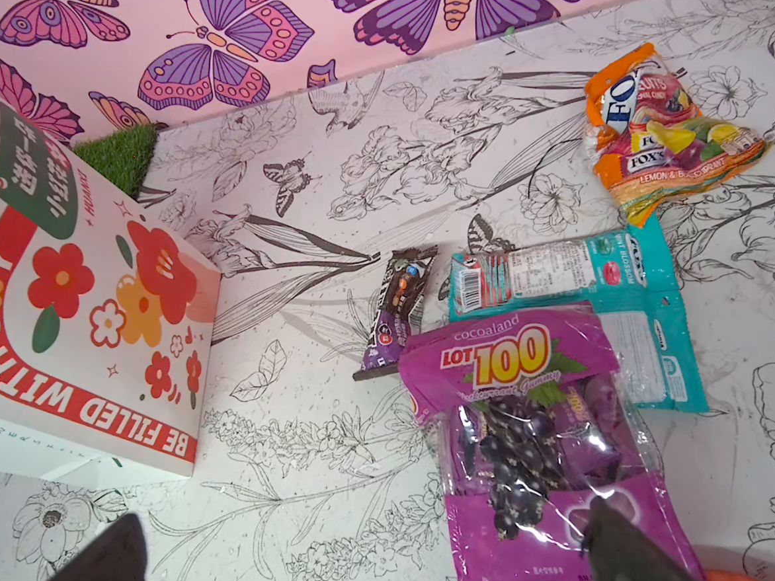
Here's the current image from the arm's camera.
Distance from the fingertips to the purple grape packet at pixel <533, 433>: 0.179 metres.
